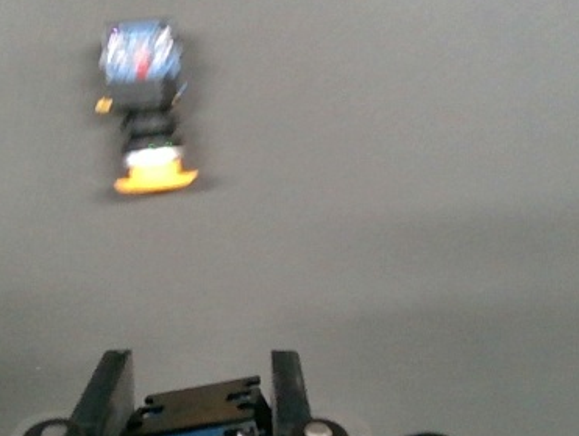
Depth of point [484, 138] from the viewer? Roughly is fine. 33 centimeters.
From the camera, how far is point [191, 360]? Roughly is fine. 32 centimeters.
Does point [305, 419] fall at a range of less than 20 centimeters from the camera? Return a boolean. True
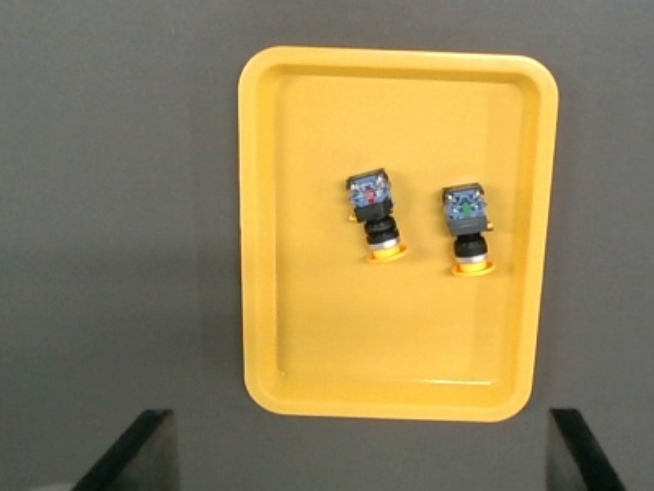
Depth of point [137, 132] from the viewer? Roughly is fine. 58 centimeters.
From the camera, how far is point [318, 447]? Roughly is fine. 64 centimeters.
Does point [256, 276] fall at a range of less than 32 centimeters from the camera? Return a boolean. False
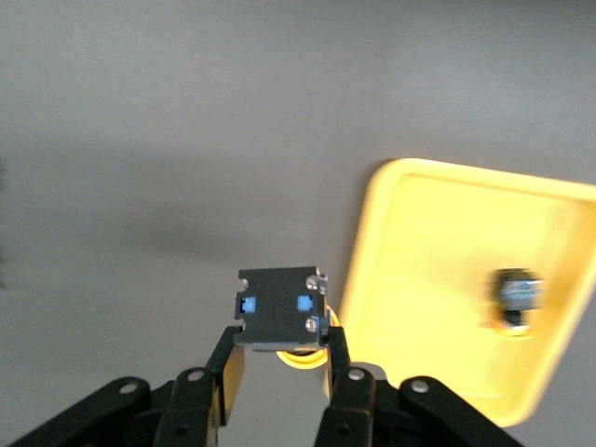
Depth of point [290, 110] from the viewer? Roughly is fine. 37 centimeters.
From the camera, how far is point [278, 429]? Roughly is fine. 53 centimeters.
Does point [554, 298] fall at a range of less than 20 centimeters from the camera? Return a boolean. False
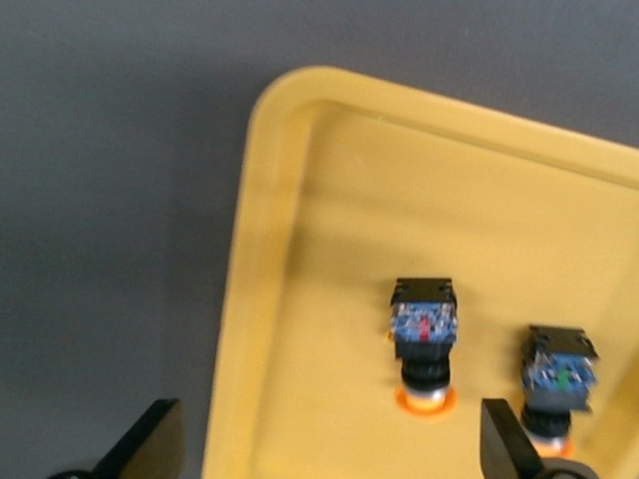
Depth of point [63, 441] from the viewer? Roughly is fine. 41 centimeters.
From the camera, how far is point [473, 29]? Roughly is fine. 24 centimeters.
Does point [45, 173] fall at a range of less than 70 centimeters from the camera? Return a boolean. True
